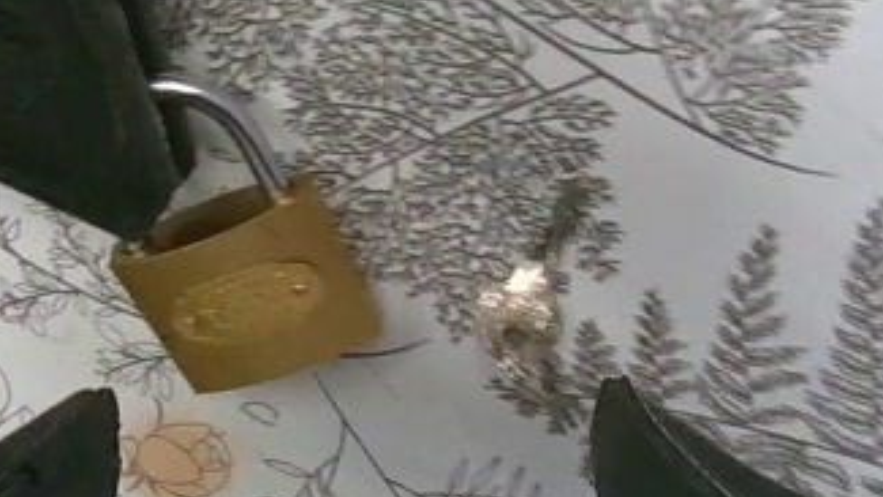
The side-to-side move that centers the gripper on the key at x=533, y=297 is 1.2 in right.
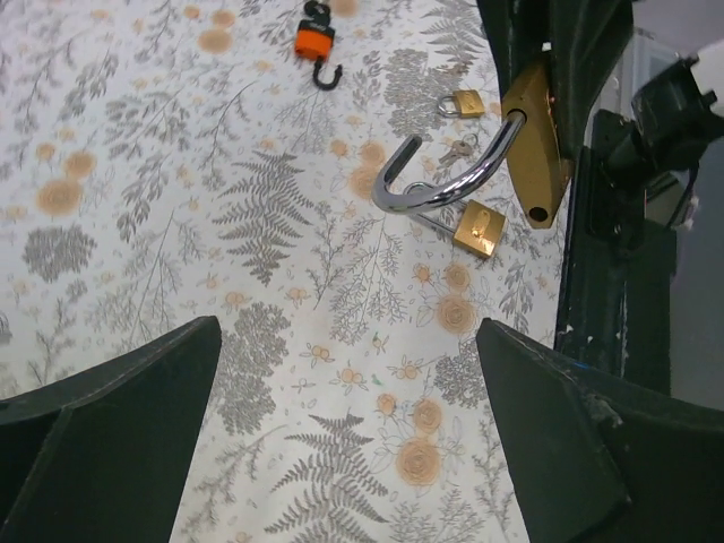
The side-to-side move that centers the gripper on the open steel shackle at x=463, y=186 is 1.7 in right.
